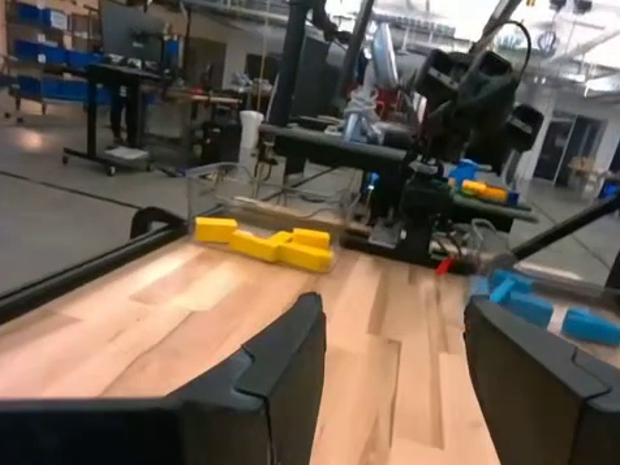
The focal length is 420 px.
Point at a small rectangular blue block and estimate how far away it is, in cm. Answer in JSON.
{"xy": [526, 305], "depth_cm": 60.1}
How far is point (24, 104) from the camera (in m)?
5.134
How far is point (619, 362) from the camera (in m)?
0.548
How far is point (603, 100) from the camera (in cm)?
443.2
